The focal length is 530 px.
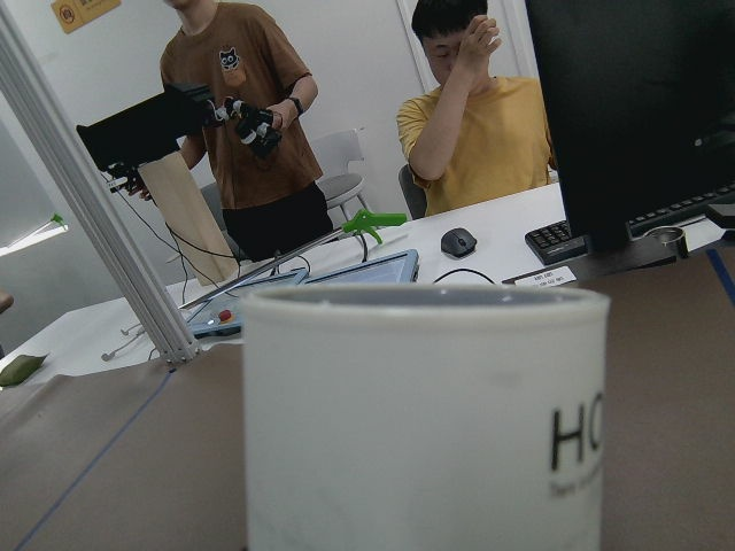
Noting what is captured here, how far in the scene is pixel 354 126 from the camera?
8.622 ft

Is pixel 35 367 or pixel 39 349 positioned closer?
pixel 35 367

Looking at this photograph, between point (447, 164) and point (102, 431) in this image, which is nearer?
point (102, 431)

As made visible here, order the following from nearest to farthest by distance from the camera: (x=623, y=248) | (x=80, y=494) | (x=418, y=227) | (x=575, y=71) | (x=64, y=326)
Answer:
(x=575, y=71) → (x=80, y=494) → (x=623, y=248) → (x=418, y=227) → (x=64, y=326)

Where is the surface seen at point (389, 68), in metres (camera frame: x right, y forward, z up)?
(0.097, 2.463, 0.953)

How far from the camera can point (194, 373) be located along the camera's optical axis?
0.86 m

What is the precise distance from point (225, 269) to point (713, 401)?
139.7cm

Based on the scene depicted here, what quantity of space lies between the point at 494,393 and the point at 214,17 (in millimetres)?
2045

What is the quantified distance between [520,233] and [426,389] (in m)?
1.07

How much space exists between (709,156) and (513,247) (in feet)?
1.42

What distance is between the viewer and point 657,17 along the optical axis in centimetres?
60.4

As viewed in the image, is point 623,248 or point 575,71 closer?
point 575,71

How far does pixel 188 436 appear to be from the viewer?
699mm

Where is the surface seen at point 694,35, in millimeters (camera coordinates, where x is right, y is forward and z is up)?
(379, 615, 278)

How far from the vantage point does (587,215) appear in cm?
70.3

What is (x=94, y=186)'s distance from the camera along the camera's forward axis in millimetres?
769

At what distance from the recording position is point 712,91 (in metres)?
0.65

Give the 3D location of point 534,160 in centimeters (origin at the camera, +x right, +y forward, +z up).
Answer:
(46.0, 147.5, 31.6)

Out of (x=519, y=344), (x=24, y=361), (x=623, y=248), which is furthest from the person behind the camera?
(x=24, y=361)

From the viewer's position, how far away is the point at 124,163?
1514 millimetres

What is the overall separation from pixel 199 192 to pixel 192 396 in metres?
0.94

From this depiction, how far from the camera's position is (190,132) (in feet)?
4.68

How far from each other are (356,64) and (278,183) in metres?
0.91
